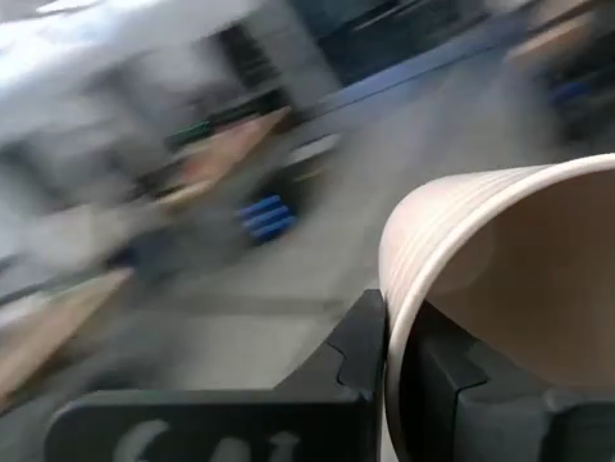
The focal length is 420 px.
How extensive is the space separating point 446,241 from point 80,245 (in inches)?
166.94

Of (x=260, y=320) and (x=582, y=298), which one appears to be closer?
(x=582, y=298)

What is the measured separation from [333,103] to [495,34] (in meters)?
1.829

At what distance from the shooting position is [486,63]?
152.83 inches

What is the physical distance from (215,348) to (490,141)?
2.354m

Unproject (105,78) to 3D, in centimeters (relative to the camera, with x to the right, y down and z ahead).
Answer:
(-189.3, -143.4, 410.5)

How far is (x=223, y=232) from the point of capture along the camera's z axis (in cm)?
379.1

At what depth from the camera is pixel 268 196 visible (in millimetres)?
3658

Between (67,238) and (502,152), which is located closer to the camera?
(502,152)

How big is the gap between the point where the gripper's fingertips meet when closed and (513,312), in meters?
0.067

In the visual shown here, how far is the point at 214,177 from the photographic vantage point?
3.192 metres

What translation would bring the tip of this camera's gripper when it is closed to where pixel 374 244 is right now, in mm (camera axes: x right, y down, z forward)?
(421, 67, 2566)

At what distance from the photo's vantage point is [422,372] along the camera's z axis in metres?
0.072

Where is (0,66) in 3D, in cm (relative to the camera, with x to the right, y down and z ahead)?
(-267.7, -144.5, 390.1)

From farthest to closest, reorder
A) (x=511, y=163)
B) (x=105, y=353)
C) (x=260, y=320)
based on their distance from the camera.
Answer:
(x=105, y=353), (x=260, y=320), (x=511, y=163)

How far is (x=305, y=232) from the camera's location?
3.384 m

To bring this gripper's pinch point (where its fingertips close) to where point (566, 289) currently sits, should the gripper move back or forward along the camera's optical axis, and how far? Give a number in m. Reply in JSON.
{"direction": "forward", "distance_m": 0.024}

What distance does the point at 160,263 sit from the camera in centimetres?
405.0

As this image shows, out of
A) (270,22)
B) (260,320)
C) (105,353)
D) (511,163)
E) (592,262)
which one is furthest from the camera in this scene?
(270,22)

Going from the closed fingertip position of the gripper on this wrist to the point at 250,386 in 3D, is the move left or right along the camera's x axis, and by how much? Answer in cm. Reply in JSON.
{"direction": "left", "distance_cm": 33.2}

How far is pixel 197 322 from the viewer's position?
324.8 centimetres

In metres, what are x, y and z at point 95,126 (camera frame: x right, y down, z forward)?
(-1.986, -0.984, 4.107)

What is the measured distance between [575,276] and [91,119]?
461.1 cm

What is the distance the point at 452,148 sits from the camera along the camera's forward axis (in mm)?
3034

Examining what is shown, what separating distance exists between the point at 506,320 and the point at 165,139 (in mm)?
4480

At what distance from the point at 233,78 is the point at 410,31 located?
1.948m

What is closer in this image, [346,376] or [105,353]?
[346,376]
